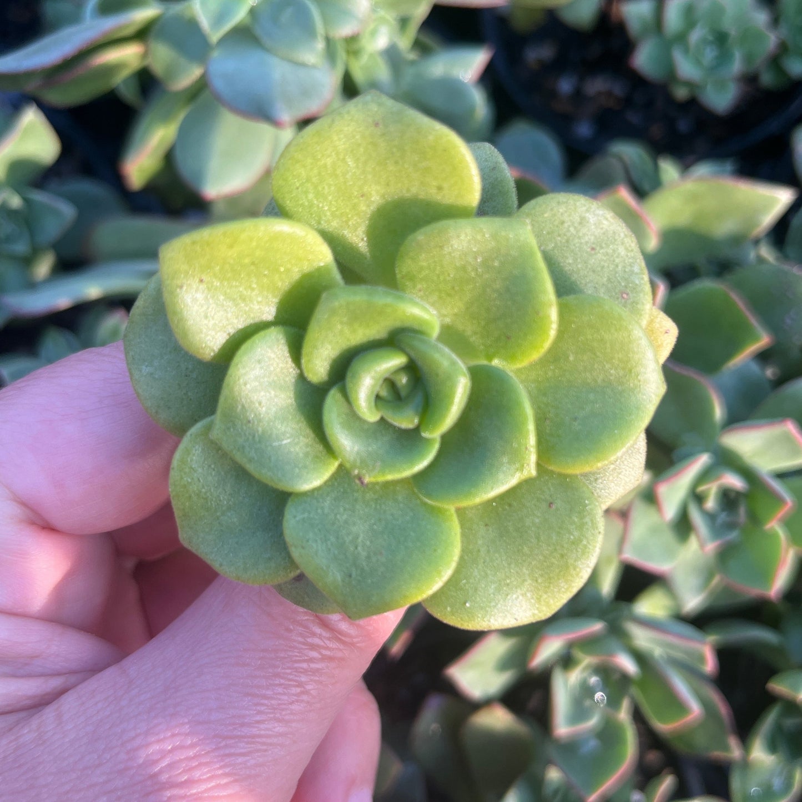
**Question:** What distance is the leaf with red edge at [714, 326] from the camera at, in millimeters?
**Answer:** 203 millimeters.

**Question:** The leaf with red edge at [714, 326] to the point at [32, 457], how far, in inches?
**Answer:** 4.7 inches.

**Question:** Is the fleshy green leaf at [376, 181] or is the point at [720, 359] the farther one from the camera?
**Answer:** The point at [720, 359].

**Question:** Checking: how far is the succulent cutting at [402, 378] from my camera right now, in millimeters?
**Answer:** 137 millimeters.

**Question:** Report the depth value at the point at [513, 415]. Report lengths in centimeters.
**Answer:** 13.0 centimeters.

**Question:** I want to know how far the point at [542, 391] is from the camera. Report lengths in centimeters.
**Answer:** 13.5 centimeters.

